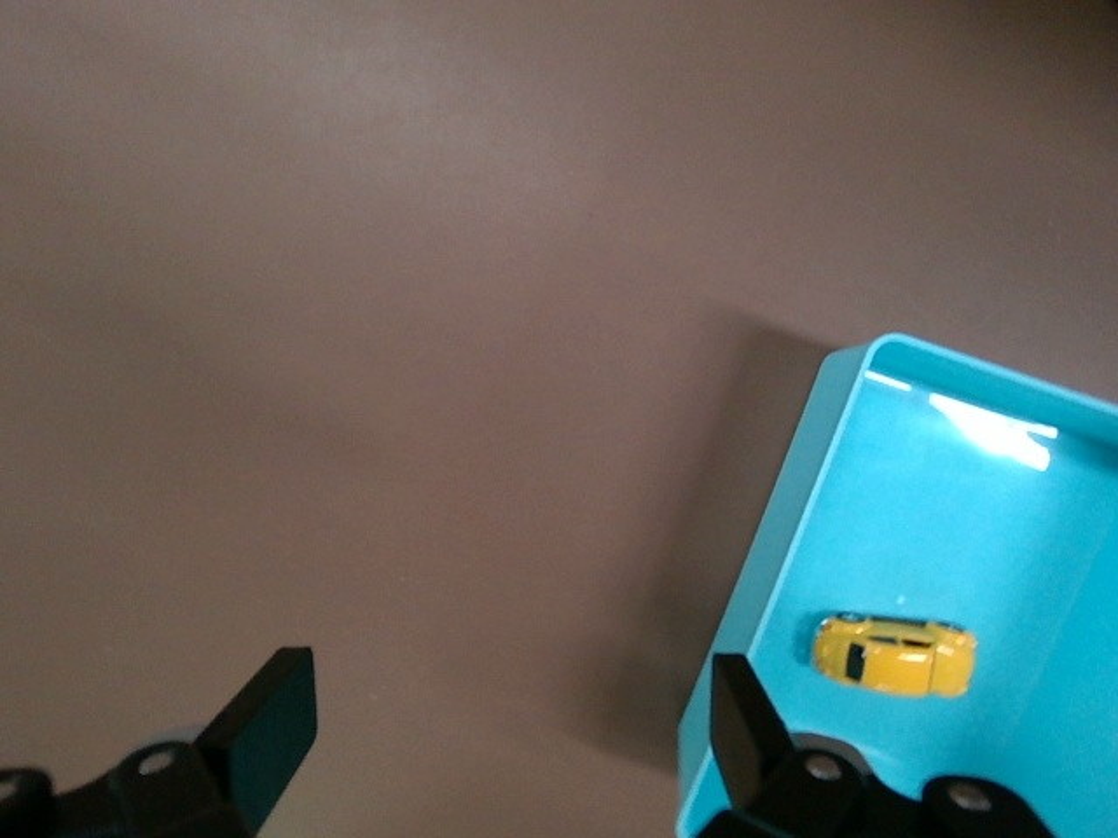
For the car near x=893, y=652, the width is 1.9 inches.
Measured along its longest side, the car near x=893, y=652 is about 4.1 inches.
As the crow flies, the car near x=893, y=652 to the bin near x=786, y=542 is 5.3 inches.
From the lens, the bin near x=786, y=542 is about 15.0 inches away.
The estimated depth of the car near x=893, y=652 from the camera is 17.3 inches.
